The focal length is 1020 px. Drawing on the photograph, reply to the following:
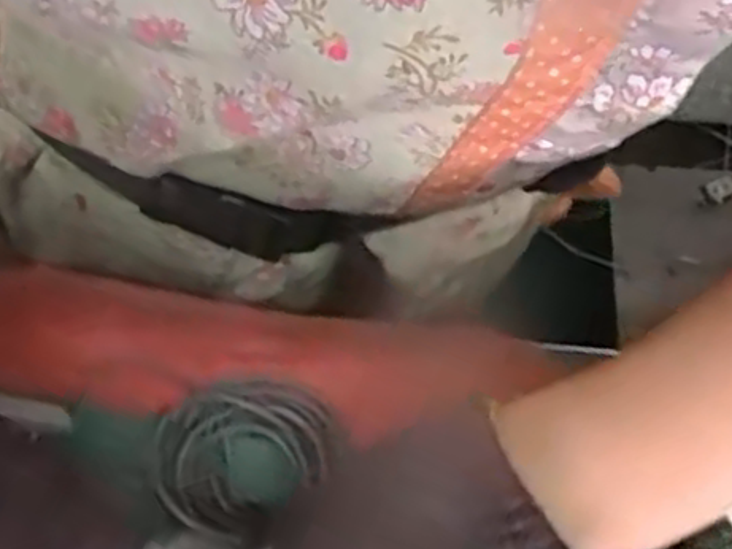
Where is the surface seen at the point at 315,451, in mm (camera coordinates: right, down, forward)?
(-23, 75, 446)

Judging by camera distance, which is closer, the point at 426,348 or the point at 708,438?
the point at 708,438

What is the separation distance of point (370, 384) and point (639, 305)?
0.863 m

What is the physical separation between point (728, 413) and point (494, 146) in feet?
0.343

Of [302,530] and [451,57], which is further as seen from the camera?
[302,530]

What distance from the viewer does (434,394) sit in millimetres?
458

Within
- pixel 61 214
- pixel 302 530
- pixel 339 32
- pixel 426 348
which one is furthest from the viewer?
pixel 426 348

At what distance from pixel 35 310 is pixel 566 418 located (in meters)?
0.225

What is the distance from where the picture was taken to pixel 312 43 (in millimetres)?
259

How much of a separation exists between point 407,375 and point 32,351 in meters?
0.163

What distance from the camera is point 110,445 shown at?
1.431 ft

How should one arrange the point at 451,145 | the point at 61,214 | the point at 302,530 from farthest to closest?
the point at 61,214 > the point at 302,530 > the point at 451,145

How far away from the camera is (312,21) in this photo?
25.4 centimetres

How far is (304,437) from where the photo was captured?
448mm

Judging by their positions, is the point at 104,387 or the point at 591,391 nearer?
the point at 591,391

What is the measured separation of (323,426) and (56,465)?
0.176 m

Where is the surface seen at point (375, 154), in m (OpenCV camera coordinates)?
(0.003, -0.039, 0.327)

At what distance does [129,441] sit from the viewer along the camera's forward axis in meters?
0.439

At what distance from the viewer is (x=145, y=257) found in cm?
43.2

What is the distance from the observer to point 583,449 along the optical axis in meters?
0.327

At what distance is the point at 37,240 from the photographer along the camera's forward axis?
1.460 feet

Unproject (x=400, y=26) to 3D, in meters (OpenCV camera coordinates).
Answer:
(0.009, -0.062, 0.250)

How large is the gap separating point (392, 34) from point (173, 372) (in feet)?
0.785
